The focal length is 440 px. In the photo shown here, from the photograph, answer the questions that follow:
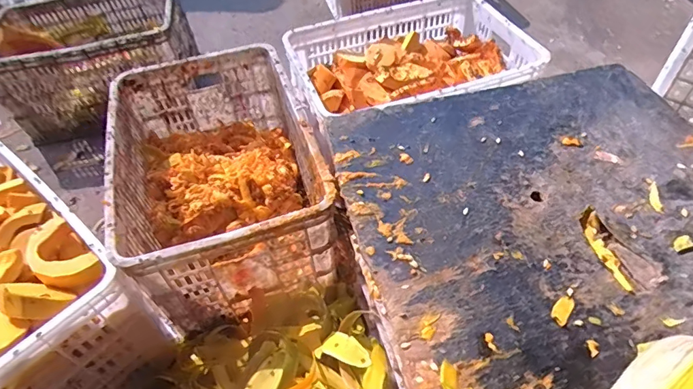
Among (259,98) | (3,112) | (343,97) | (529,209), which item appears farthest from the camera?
(3,112)

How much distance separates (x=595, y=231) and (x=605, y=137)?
0.214 m

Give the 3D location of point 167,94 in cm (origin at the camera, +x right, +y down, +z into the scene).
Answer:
(-46.7, -26.1, 115.0)

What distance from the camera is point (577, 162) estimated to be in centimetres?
74.3

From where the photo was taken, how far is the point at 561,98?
855mm

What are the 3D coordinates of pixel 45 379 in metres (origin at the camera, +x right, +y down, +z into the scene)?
(-0.451, 0.277, 0.663)

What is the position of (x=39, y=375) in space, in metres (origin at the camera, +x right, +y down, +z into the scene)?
(-0.452, 0.266, 0.651)

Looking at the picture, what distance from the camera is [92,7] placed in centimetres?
150.5

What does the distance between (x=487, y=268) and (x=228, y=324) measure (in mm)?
543

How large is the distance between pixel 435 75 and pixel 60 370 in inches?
37.22

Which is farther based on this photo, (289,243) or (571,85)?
(571,85)

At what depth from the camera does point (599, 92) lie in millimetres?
857

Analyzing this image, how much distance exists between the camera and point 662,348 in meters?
0.439

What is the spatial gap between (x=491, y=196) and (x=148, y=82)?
0.854m

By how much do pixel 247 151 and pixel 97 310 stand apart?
521mm

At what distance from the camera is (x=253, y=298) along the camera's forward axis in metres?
0.860

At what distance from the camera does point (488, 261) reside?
2.057 feet

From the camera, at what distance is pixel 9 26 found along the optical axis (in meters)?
1.381

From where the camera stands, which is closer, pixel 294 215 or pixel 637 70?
pixel 294 215

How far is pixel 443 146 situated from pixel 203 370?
60.0 centimetres

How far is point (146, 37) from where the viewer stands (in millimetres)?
1295

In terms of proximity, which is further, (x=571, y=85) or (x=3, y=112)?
(x=3, y=112)

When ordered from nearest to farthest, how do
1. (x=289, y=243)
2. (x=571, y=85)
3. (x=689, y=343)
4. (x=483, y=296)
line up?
(x=689, y=343)
(x=483, y=296)
(x=289, y=243)
(x=571, y=85)
